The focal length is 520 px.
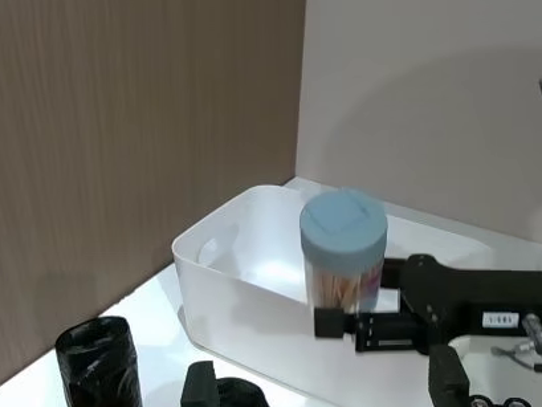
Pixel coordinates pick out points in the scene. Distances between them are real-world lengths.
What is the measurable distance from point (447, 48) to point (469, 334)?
0.528 metres

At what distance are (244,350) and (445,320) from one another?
10.59 inches

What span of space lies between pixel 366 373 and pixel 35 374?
0.328 meters

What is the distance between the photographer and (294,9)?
0.798 metres

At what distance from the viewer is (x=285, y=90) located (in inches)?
33.01

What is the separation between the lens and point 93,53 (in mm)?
503

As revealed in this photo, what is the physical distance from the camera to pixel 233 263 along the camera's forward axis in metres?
0.648

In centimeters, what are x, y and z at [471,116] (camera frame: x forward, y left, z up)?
(74.0, -29.1, 12.7)

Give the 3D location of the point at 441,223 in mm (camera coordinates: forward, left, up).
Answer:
(812, -271, -31)

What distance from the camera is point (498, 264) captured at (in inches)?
28.07

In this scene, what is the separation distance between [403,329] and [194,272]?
25.5cm

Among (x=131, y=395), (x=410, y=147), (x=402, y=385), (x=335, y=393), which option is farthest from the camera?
(x=410, y=147)

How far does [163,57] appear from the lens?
58.4 centimetres

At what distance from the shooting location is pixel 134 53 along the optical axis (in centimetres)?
54.7

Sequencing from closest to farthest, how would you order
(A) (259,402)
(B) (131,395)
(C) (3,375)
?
(A) (259,402)
(B) (131,395)
(C) (3,375)

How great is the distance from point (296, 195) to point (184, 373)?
0.777 feet

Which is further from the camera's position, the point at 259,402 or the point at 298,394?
the point at 298,394

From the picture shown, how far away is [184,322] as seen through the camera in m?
0.594

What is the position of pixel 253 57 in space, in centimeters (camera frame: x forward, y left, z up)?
(73.7, 2.3, 20.6)

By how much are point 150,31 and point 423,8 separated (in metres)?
0.392

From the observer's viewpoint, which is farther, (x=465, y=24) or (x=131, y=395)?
(x=465, y=24)

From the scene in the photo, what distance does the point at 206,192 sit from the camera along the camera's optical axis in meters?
0.723

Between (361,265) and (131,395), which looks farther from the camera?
(131,395)
